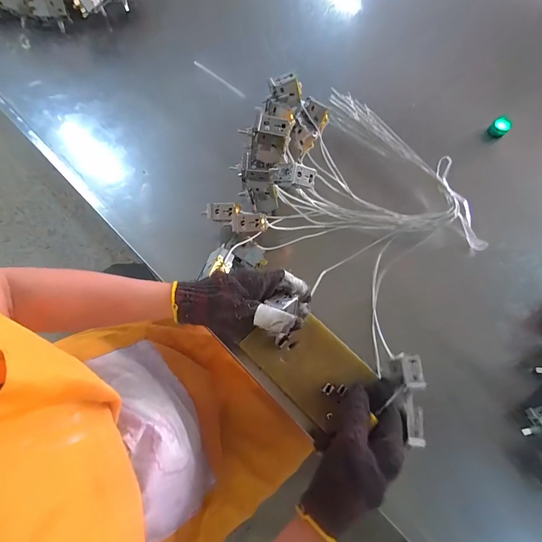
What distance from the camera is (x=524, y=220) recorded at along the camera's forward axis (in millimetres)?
656

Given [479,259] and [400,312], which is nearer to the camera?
[479,259]

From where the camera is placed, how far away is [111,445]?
264mm

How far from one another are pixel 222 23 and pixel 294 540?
1.79 meters

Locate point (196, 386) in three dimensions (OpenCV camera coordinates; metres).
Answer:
(-0.125, 0.193, 0.533)

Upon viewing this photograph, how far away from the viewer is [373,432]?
0.33 meters

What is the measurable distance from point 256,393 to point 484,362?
0.36 m

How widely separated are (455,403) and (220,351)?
0.39m

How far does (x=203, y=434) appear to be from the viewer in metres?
0.49

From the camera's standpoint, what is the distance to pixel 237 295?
34.6 centimetres

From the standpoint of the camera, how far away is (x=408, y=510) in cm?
53.2

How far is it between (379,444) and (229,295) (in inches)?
8.44

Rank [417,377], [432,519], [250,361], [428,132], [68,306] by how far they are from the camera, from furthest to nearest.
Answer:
[428,132]
[432,519]
[250,361]
[417,377]
[68,306]

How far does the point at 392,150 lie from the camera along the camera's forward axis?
543 millimetres

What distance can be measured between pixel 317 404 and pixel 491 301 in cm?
32.4

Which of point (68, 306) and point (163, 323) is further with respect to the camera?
point (163, 323)

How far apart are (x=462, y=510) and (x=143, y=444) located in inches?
19.95

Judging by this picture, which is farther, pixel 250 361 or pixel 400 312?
pixel 400 312

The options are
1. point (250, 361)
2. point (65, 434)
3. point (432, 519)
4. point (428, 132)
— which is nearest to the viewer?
point (65, 434)

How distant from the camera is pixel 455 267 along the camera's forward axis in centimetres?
53.7

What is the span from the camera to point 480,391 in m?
0.46

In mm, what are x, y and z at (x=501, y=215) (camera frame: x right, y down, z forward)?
(503, -121, 695)

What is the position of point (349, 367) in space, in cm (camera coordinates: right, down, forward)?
(10.1, 12.4, 41.1)
